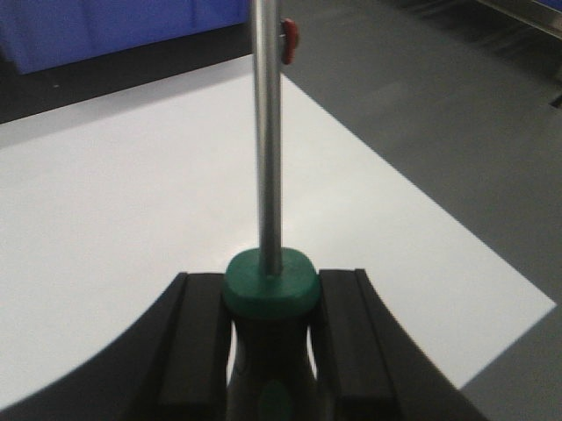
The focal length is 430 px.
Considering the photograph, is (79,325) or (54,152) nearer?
(79,325)

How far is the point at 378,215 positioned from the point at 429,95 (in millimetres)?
1738

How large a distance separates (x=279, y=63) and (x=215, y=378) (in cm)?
6.5

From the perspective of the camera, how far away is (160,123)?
739 mm

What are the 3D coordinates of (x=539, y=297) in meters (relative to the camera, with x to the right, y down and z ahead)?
(0.326, 0.130, 0.532)

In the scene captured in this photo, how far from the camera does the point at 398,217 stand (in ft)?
2.02

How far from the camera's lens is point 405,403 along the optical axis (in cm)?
6.6

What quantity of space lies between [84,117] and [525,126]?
200.9 cm

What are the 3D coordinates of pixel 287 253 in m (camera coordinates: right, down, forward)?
(0.004, 0.017, 0.117)

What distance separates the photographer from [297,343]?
10.3 centimetres

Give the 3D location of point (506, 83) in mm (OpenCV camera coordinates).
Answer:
(1229, -563, 2291)

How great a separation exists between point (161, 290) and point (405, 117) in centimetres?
173.7

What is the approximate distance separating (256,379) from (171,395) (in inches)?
1.44

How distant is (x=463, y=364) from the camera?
47.4cm

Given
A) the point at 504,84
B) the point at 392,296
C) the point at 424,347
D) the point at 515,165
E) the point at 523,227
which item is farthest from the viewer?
the point at 504,84

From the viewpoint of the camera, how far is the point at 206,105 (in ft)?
2.56

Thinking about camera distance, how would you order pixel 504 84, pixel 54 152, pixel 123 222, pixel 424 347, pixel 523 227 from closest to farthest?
pixel 424 347 < pixel 123 222 < pixel 54 152 < pixel 523 227 < pixel 504 84

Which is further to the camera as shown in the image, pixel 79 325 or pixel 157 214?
pixel 157 214

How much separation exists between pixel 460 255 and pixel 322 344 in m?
0.54

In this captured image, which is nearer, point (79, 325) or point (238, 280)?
point (238, 280)

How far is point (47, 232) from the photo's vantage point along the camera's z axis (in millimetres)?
567

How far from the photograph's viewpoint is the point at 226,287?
0.350 feet

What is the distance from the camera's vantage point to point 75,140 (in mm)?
695
